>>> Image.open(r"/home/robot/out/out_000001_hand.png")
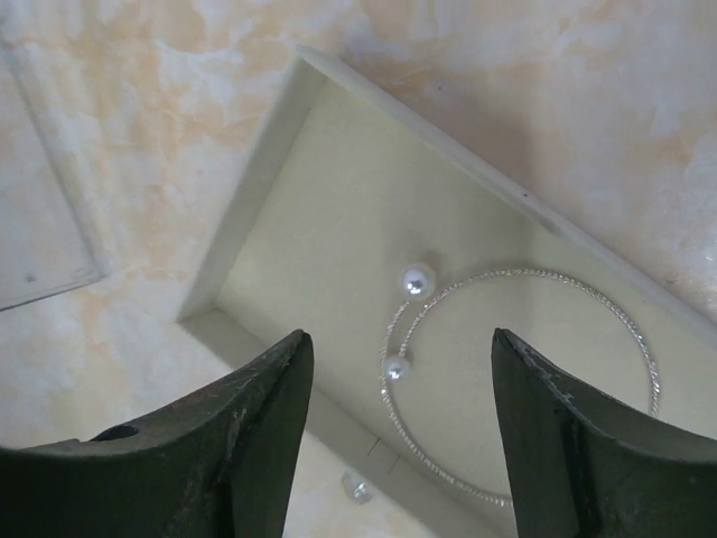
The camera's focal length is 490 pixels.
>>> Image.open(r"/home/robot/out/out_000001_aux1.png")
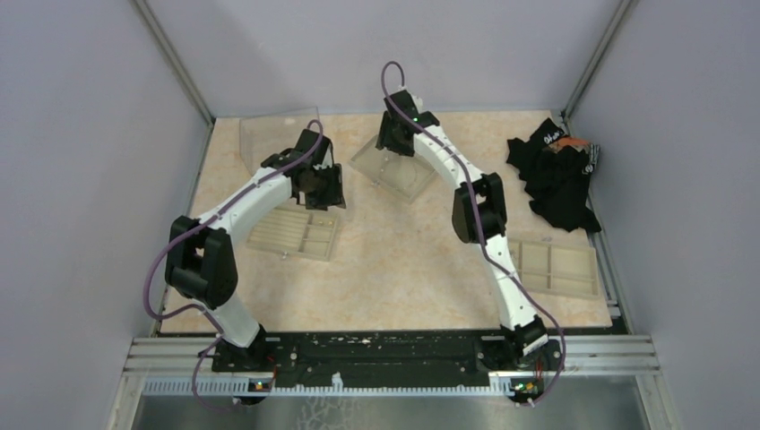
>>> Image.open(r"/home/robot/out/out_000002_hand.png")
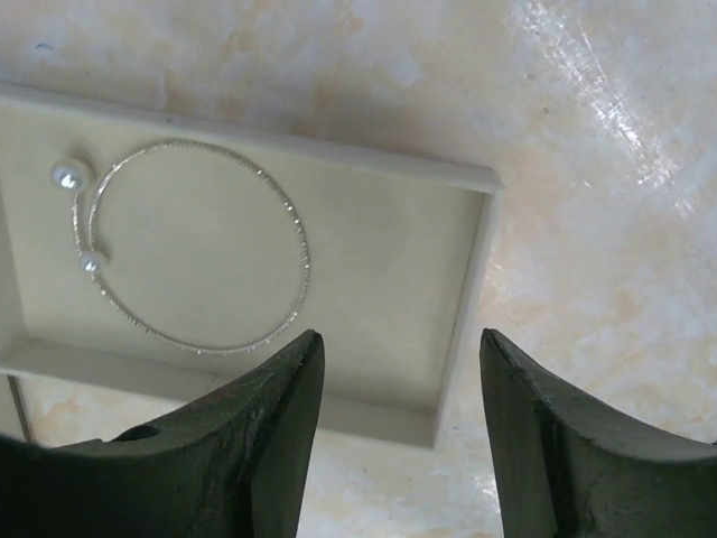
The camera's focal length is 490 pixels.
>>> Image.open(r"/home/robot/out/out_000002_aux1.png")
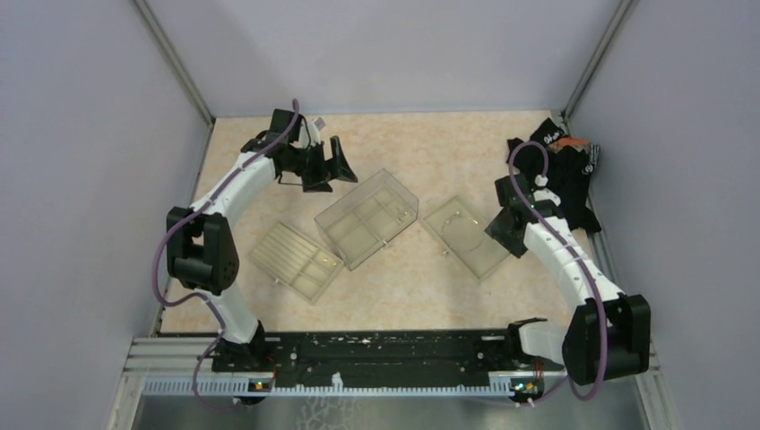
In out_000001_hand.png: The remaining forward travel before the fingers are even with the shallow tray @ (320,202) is 74 millimetres.
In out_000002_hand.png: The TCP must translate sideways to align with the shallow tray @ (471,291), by 31 millimetres right.
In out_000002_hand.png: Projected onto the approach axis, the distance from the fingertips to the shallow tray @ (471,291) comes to 60 millimetres.
